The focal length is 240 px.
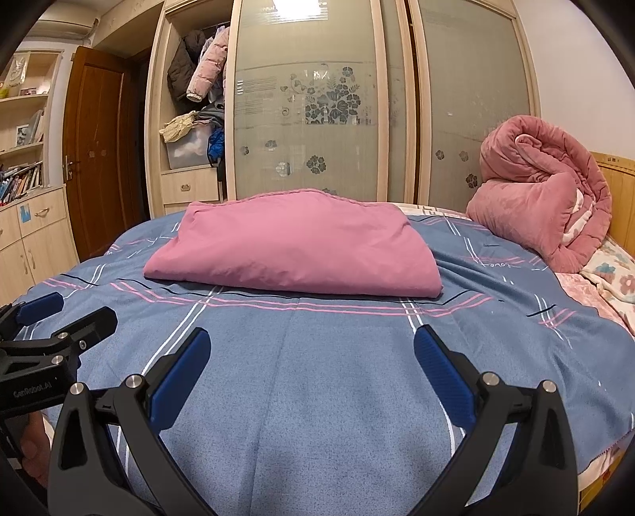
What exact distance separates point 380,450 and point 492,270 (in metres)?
0.458

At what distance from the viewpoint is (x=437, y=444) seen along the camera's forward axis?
12.7 cm

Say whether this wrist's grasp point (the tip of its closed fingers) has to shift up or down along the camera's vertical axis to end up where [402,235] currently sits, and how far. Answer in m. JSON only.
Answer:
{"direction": "up", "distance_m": 0.077}

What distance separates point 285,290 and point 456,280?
0.985 ft

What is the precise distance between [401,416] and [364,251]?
0.244 meters

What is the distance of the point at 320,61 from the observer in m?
0.898

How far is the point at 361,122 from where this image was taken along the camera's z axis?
1.011 meters

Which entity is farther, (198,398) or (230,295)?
(230,295)

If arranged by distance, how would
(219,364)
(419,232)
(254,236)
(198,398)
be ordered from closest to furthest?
1. (198,398)
2. (219,364)
3. (254,236)
4. (419,232)

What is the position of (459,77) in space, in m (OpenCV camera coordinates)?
(0.758, -0.948, 0.828)

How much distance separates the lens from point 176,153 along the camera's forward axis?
119.7 cm

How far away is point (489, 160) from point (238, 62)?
1.275m

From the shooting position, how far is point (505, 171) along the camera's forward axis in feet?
2.118

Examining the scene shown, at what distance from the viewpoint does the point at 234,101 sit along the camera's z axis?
1.004 metres

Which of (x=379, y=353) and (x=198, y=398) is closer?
(x=198, y=398)

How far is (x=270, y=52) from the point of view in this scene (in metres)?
0.886

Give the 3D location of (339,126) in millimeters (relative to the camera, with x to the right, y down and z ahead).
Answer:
(118, -631, 1032)

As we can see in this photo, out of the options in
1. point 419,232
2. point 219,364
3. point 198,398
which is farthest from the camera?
point 419,232

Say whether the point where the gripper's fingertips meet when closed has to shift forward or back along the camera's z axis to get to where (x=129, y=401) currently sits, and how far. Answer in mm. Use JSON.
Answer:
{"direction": "back", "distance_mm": 78}

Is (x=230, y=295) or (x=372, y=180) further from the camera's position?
(x=372, y=180)

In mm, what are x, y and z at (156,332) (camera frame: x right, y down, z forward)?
(-194, 89, 244)

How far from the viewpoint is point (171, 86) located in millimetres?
1045

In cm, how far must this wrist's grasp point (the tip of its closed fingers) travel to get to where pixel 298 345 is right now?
12.6

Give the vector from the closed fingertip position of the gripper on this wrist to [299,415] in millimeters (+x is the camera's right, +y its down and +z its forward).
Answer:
(-13, 87, 35)

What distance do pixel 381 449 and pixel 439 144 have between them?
1.258 metres

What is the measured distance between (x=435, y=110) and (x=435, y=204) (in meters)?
0.495

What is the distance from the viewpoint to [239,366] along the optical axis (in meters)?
0.211
